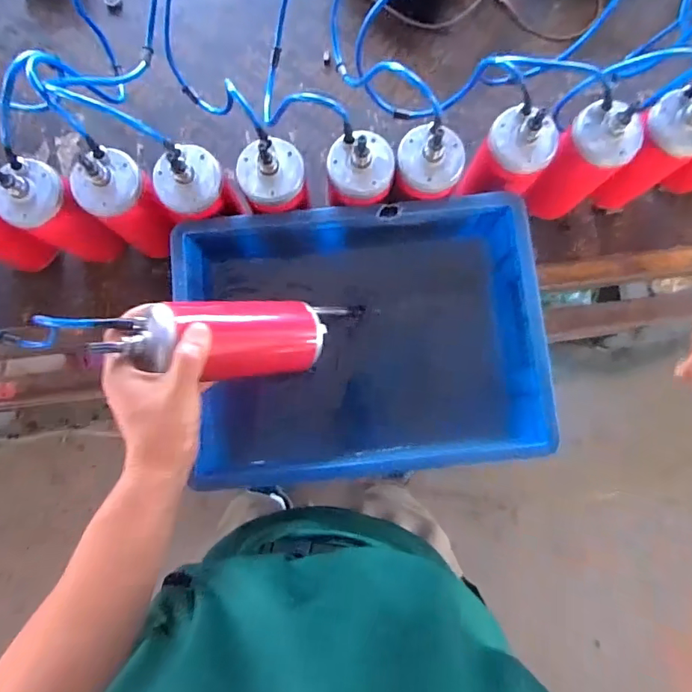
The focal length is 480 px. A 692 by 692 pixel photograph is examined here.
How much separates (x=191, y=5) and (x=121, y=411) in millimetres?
665

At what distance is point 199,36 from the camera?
2.369ft

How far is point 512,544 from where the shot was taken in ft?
4.336

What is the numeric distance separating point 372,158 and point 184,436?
343 mm

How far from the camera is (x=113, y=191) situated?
1.664 ft

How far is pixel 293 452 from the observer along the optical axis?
605mm

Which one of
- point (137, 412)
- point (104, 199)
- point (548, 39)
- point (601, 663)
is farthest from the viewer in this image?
point (601, 663)

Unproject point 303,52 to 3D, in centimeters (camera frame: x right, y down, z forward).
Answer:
(-6.3, -43.9, 70.5)

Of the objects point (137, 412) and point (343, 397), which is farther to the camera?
point (343, 397)

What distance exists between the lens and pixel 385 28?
729 mm

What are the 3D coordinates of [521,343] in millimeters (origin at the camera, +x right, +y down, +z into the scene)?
(200, -3, 539)

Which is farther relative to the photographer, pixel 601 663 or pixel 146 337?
pixel 601 663

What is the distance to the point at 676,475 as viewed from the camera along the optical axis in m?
1.191

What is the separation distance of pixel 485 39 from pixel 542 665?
1.505 m

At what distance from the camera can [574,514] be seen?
130.7cm

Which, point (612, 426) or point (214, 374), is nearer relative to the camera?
point (214, 374)

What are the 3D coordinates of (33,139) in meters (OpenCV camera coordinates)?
(-0.446, -0.294, 0.675)

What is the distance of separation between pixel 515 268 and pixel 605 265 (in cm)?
22.3

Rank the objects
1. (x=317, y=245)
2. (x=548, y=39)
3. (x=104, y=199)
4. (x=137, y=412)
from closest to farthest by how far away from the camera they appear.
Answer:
(x=137, y=412) < (x=104, y=199) < (x=317, y=245) < (x=548, y=39)

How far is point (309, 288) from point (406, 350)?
0.486ft

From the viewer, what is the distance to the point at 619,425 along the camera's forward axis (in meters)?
1.291

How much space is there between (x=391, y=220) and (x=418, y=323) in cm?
14.2

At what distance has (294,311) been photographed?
0.500 m
